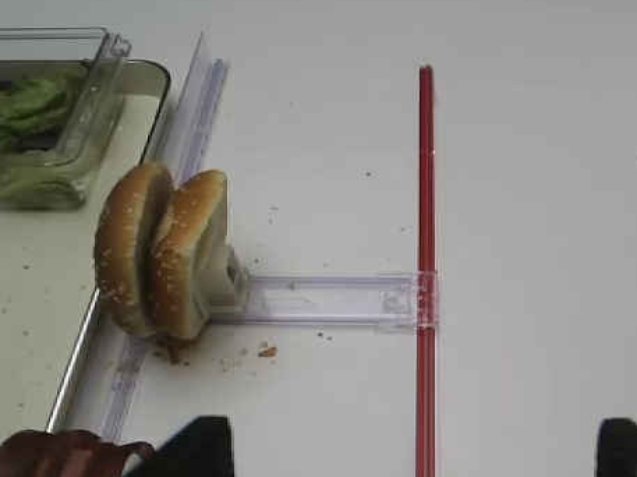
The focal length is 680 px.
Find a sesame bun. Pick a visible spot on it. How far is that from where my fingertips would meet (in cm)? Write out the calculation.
Where the fingertips would meet: at (415, 469), depth ≈ 11.9 cm
Sesame bun: at (131, 212), depth ≈ 32.4 cm
Ahead = object depth − fingertip depth = 32.4 − 11.9 = 20.5 cm
Right of the fingertips ≈ -13.5 cm
Down from the fingertips ≈ -6.6 cm
Total distance = √(ahead² + right² + down²) = √(20.5² + (-13.5)² + (-6.6)²) = 25.4 cm
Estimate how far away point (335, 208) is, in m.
0.455
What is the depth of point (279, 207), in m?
0.456
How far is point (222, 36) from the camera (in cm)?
56.9
